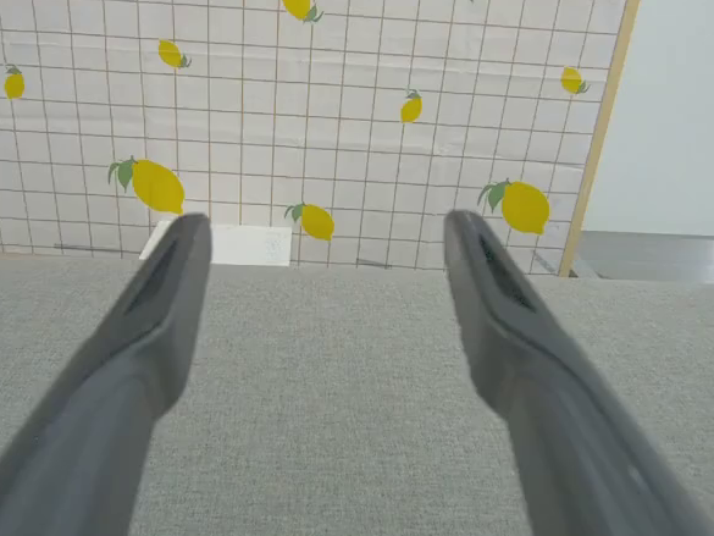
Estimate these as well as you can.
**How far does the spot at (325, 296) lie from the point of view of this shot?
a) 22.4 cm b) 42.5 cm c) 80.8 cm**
b)

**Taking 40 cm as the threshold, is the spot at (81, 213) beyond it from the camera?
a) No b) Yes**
b)

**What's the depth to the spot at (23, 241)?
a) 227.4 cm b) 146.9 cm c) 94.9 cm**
c)

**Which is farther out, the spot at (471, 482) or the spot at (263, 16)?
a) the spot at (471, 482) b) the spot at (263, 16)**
b)

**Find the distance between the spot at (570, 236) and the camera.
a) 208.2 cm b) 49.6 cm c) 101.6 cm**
c)

